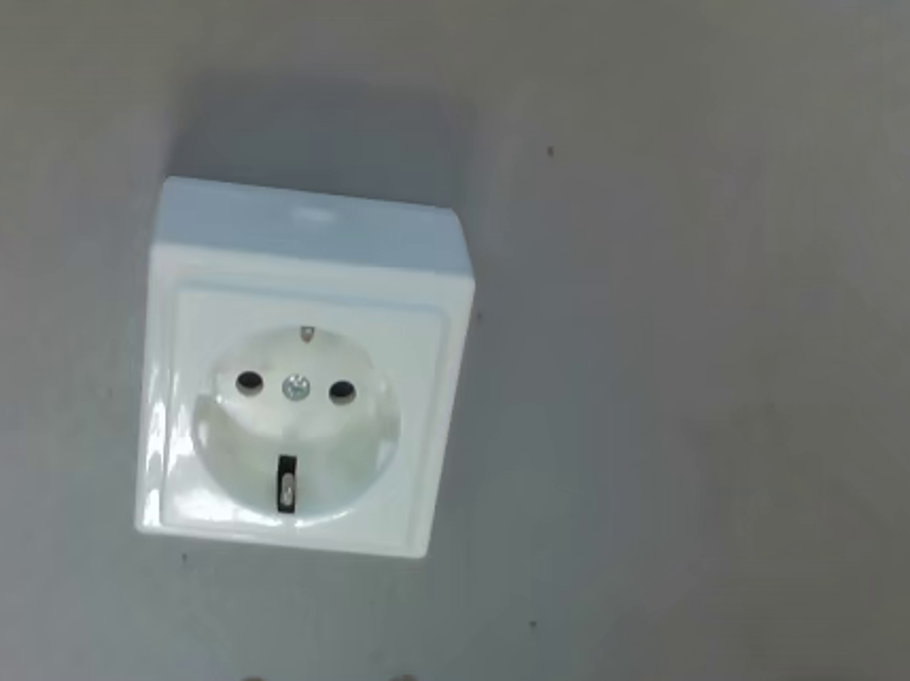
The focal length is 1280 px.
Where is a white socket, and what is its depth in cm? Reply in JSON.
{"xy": [306, 312], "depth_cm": 23.5}
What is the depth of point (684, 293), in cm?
28.9
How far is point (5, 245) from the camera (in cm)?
28.2
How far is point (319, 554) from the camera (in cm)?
32.0
